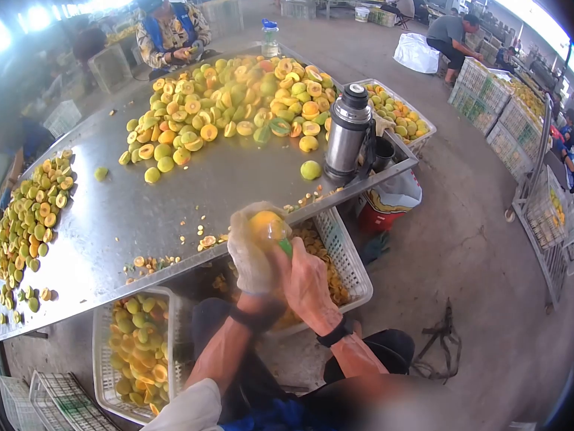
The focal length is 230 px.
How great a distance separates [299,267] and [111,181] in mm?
811

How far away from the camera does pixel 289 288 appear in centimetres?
34.4

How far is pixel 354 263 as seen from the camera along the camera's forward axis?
2.333 ft

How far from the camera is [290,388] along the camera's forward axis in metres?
0.726

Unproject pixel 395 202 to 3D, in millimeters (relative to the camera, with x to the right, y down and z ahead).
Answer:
(454, -52, 875)

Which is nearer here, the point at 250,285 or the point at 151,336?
the point at 250,285

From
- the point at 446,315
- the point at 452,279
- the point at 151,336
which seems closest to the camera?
the point at 151,336

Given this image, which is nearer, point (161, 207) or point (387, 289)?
point (161, 207)

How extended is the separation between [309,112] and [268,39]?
739mm

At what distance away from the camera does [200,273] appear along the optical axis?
2.910 ft

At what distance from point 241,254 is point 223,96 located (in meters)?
0.712

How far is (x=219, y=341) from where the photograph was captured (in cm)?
33.5

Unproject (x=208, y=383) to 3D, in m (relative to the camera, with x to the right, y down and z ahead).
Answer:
(-0.125, 0.284, 0.292)

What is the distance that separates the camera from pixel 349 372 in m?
0.308

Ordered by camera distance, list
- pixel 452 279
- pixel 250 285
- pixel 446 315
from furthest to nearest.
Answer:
pixel 452 279 → pixel 446 315 → pixel 250 285

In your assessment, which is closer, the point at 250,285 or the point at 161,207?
the point at 250,285

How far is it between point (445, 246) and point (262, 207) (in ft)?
3.951

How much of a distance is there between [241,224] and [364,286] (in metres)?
0.512

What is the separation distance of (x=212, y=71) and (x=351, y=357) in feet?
4.164

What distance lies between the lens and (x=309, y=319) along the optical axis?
33.6 cm

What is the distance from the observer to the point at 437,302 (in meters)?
0.907

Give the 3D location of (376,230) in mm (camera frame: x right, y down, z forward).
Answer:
(428, 70, 1040)

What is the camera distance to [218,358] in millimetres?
326
